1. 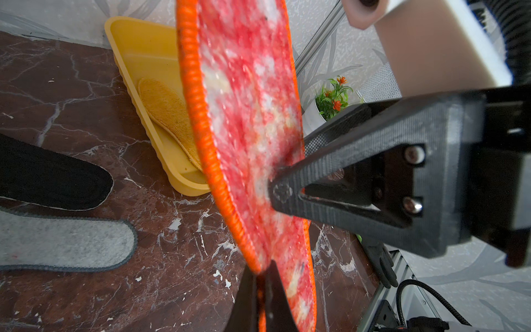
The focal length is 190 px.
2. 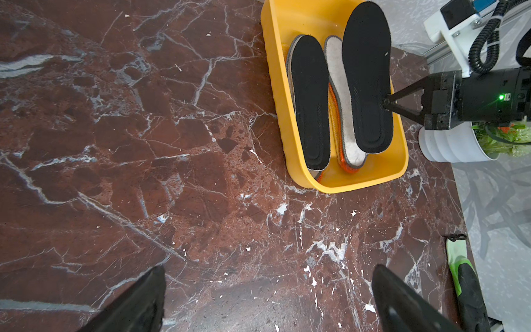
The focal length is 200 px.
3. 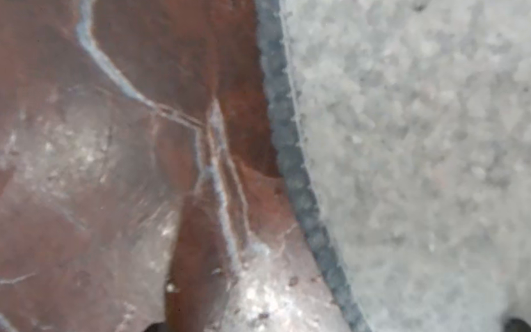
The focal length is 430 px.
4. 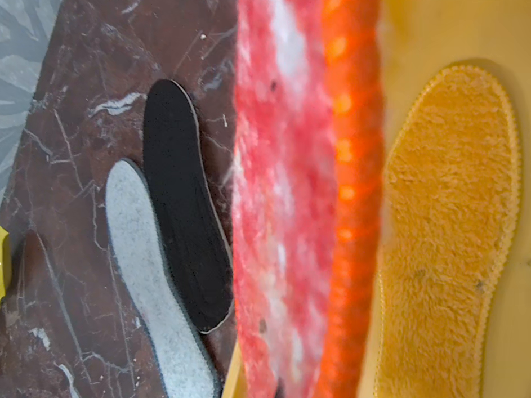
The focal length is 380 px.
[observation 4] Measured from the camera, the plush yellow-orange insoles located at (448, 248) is 20.4cm away.
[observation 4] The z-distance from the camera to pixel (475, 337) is 19.4cm.
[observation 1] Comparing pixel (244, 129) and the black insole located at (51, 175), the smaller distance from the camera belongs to pixel (244, 129).
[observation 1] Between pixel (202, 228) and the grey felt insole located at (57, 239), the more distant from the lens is pixel (202, 228).
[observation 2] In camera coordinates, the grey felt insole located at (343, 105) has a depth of 38.8cm.
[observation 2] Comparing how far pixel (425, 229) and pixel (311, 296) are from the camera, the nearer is pixel (311, 296).
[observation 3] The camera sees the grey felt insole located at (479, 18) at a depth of 6.7cm.
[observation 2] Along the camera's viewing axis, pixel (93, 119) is 25.3cm out.
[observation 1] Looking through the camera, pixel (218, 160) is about 6.2cm away.
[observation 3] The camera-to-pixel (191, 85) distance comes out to 8.7cm.
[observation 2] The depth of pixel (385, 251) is 41.4cm.
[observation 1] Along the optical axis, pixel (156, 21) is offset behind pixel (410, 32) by 33.0cm.
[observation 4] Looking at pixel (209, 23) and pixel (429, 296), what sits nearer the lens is pixel (429, 296).
